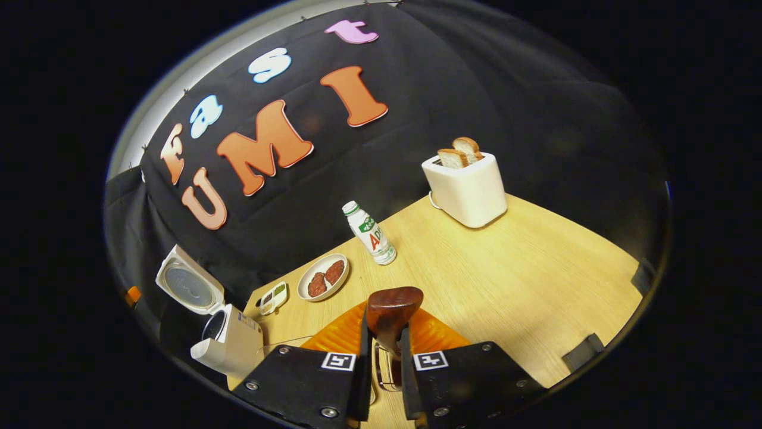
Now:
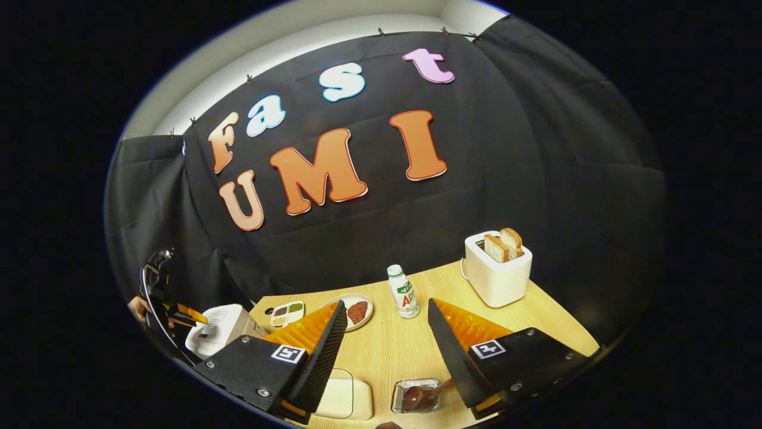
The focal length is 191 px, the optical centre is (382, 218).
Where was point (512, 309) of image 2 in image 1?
[501, 227]
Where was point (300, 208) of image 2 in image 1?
[255, 185]
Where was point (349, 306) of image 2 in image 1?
[325, 270]
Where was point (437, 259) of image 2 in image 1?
[405, 199]
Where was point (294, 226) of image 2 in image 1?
[255, 206]
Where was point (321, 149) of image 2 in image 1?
[260, 125]
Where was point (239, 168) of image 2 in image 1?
[192, 171]
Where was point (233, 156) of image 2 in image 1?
[184, 162]
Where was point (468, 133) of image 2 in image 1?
[399, 75]
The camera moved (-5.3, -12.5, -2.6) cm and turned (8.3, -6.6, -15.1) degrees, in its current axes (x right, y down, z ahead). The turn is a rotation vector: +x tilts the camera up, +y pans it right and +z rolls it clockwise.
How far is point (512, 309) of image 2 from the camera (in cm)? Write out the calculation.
Same point in image 1: (501, 227)
Lens distortion: too large to triangulate
Estimated depth: about 35.6 cm
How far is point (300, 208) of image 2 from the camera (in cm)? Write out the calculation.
Same point in image 1: (255, 185)
Lens distortion: too large to triangulate
Estimated depth: about 76.1 cm
